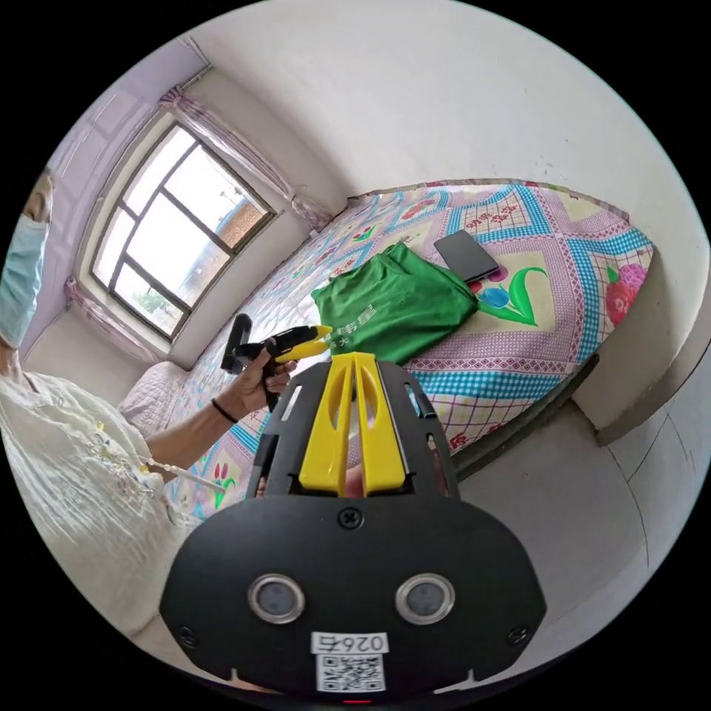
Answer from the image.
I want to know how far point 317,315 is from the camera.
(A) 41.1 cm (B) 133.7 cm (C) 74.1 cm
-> C
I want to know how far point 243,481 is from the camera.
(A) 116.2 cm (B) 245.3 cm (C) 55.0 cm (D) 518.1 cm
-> C
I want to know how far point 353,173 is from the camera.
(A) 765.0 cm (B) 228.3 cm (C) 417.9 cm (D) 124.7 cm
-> D
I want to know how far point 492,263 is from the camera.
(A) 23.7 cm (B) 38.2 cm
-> B
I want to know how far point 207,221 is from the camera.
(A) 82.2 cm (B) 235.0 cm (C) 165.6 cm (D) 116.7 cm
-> C
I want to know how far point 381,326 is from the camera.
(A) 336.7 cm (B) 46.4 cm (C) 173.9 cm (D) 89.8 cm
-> B
